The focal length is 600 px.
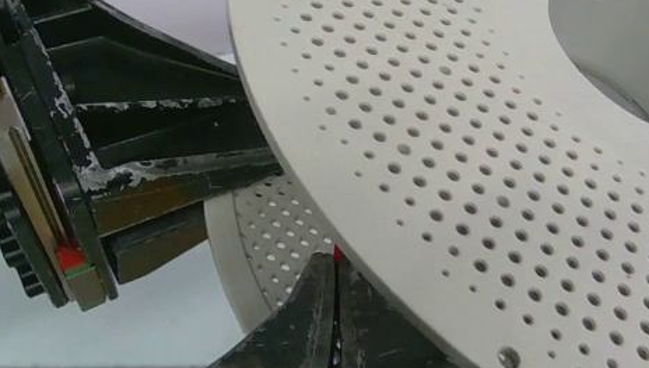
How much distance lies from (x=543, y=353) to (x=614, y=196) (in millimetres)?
39

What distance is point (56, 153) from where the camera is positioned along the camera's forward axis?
133 millimetres

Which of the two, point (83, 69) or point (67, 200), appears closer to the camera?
point (67, 200)

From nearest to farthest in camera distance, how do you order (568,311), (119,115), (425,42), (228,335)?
(568,311) < (425,42) < (119,115) < (228,335)

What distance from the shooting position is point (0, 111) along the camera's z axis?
0.122 metres

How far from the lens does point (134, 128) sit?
155 millimetres

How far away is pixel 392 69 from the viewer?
0.117 metres

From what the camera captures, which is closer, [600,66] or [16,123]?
[16,123]

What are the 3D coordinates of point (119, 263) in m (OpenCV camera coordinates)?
(-0.053, 0.021, 0.157)

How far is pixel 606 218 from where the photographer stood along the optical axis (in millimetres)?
109

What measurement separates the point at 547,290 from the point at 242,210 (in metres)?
0.091

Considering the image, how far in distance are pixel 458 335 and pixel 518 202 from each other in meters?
0.029

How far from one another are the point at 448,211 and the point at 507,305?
18 mm

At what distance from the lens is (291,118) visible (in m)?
0.105

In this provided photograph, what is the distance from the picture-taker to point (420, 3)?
13.1cm

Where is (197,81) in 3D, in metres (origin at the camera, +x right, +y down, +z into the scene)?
(-0.036, -0.029, 0.173)

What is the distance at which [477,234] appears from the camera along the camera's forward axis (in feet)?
0.332

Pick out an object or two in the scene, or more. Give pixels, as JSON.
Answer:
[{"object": "red wire", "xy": [336, 256]}]
